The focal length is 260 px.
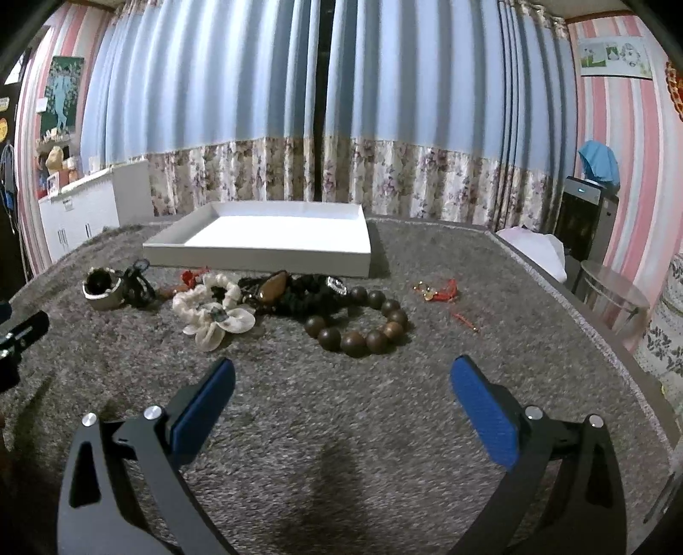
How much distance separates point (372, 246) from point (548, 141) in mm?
1890

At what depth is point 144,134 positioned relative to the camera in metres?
1.185

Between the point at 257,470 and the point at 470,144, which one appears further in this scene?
the point at 470,144

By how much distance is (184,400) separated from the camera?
68 mm

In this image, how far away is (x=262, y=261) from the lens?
315 mm

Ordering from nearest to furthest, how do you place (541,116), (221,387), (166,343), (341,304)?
1. (221,387)
2. (166,343)
3. (341,304)
4. (541,116)

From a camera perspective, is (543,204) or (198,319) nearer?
(198,319)

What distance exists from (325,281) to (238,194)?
154.3 centimetres

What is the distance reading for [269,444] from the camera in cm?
13.3

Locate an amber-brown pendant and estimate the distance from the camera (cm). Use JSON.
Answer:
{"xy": [278, 290], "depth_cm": 24.4}

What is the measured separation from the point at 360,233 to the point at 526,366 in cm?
33.3

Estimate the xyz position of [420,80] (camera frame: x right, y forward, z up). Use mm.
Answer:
(477, 1227, 1235)

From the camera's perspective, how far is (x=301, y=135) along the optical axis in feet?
4.547

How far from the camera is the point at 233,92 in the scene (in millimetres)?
1204

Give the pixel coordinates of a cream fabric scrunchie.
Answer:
[209, 309]

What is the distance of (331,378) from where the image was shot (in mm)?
187

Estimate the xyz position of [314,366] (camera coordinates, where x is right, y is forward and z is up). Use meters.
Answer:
(-0.022, 0.195, -0.066)

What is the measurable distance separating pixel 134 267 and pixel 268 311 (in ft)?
0.562

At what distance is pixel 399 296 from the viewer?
0.950 ft
